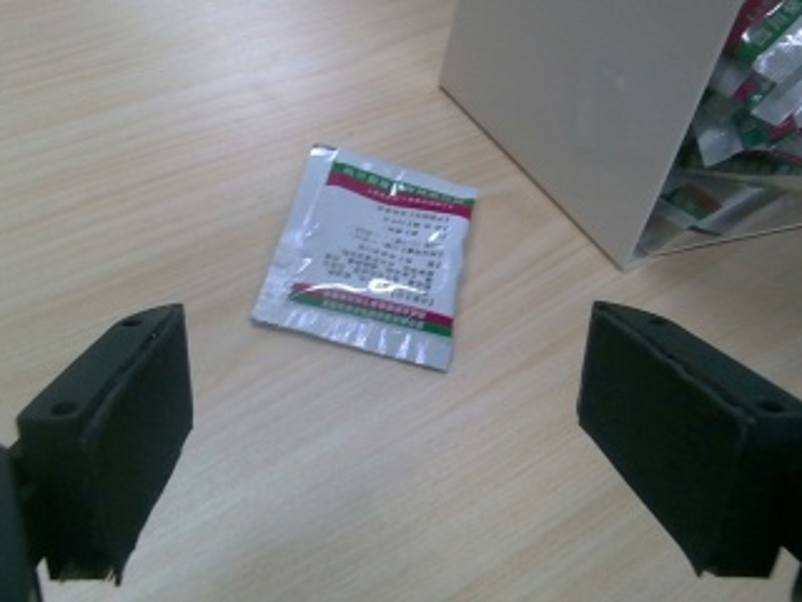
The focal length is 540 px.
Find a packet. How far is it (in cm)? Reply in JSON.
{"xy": [362, 284], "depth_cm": 19.6}
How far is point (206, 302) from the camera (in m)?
0.193
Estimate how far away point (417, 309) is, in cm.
19.1
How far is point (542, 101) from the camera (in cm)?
20.8
